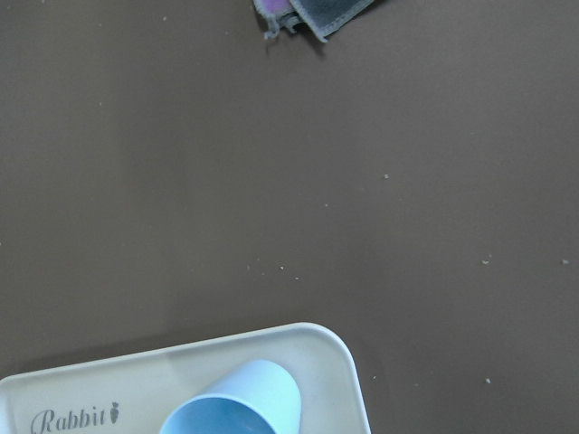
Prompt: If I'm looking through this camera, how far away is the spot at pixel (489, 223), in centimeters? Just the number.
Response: 26.9

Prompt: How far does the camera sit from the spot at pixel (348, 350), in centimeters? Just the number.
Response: 28.4

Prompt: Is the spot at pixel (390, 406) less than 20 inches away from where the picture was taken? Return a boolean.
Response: true

